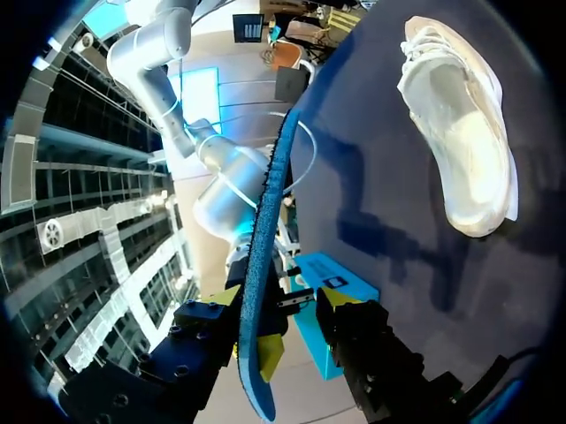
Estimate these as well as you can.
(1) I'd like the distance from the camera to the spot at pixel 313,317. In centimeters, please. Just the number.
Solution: 71.1
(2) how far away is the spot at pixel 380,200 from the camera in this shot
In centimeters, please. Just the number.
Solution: 35.5
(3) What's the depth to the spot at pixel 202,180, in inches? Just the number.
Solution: 83.7
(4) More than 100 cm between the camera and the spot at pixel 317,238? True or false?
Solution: False.
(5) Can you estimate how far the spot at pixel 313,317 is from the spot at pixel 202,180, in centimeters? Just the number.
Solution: 200.0
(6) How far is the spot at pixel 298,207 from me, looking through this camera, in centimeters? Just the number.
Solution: 95.6
